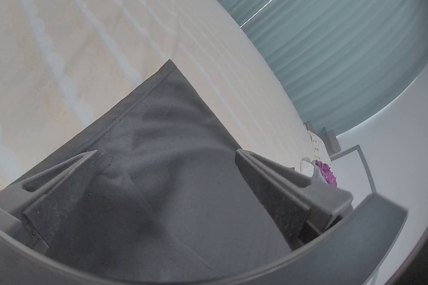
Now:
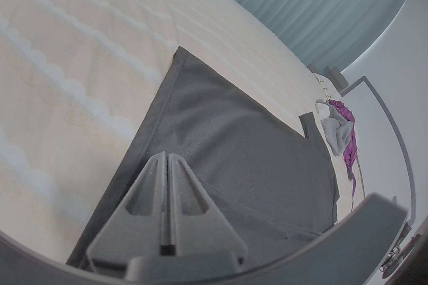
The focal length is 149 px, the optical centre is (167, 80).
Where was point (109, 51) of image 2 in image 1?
[102, 42]
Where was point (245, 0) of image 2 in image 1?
[261, 43]
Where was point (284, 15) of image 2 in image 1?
[294, 66]
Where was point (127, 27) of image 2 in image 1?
[129, 29]
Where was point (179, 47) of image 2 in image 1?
[169, 61]
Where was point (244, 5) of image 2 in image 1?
[258, 47]
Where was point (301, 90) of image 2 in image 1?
[290, 143]
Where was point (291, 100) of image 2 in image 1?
[275, 149]
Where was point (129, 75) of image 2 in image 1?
[110, 69]
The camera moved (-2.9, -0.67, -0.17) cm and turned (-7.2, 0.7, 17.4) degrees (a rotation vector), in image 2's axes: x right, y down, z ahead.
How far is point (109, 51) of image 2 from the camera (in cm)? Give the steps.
In image 1: (102, 42)
Lens distortion: too large to triangulate
Depth ≈ 17.5 cm
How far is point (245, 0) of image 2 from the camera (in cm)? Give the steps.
In image 1: (261, 43)
Lens distortion: too large to triangulate
Depth ≈ 124.9 cm
